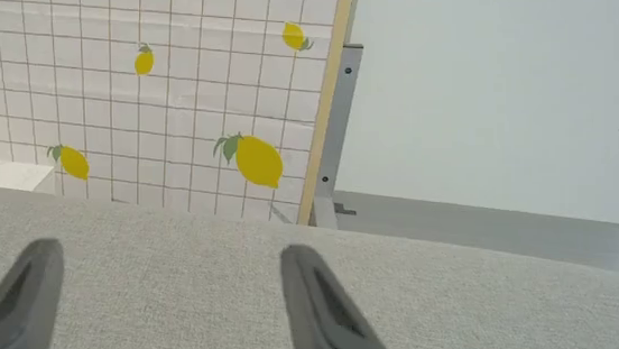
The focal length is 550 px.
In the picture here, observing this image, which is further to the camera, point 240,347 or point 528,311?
point 528,311

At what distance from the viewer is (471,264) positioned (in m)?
0.471

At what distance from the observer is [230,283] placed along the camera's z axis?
0.371 metres

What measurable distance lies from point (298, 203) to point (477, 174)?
0.371 m

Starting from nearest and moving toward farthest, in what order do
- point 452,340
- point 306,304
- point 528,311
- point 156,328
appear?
point 306,304 < point 156,328 < point 452,340 < point 528,311

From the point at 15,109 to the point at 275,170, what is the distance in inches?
18.84

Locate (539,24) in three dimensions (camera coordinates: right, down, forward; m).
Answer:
(0.366, -0.246, 1.055)

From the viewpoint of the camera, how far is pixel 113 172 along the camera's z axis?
965mm

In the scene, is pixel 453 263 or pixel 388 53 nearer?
pixel 453 263

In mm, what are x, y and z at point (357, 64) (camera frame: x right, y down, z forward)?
(78, -194, 1054)

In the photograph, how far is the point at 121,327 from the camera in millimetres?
305

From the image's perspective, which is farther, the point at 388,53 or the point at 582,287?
the point at 388,53

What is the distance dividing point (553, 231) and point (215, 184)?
2.270ft

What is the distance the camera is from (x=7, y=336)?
0.072 metres

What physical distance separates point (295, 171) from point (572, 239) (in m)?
0.615

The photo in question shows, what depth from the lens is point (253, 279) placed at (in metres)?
0.379

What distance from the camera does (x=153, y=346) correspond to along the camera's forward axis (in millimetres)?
298

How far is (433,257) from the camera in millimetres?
469

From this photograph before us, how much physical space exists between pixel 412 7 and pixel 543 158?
0.382 metres

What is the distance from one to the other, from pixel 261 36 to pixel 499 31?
0.421 m

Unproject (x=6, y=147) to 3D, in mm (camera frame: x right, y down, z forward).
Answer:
(-557, -55, 933)

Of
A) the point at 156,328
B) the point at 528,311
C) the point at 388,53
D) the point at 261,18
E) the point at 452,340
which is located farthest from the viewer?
the point at 388,53

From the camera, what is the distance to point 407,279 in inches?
16.69
